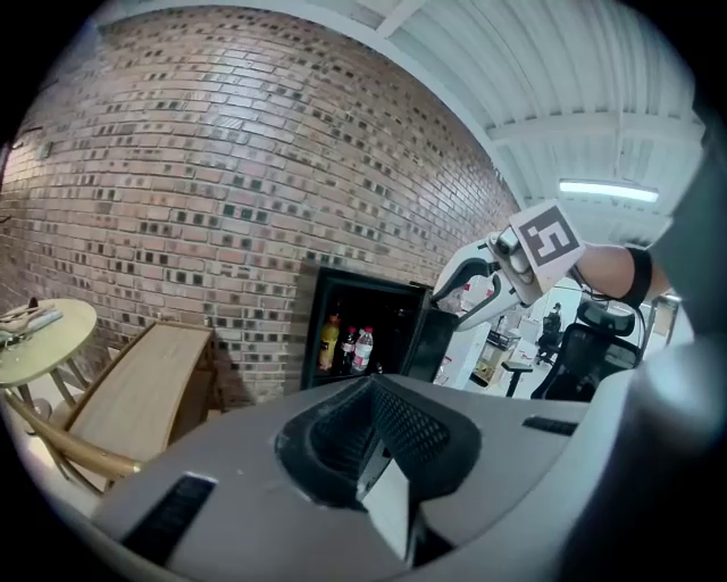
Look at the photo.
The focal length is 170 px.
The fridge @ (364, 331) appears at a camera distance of 644 millimeters.
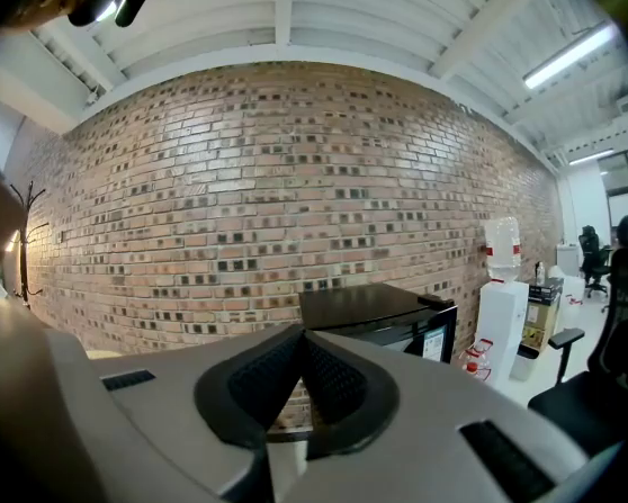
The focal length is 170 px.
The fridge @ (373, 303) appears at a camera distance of 485 millimeters.
